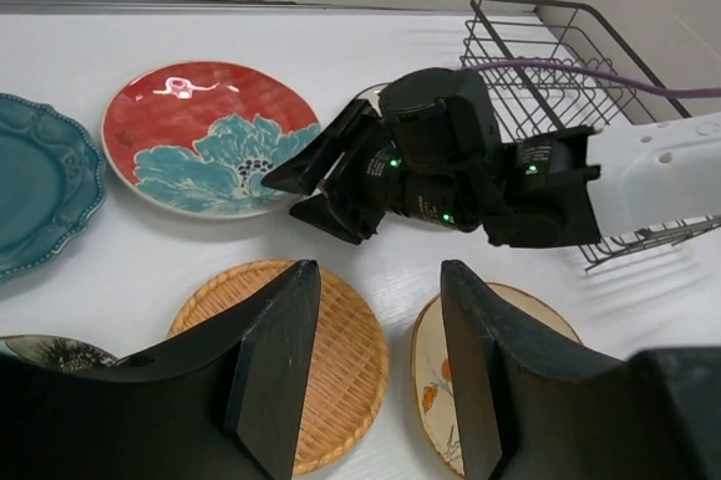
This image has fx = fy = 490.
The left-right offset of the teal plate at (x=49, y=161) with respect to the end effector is 31.2 centimeters left.
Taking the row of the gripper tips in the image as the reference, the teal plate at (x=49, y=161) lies above it.
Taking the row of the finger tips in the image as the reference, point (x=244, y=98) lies above it.
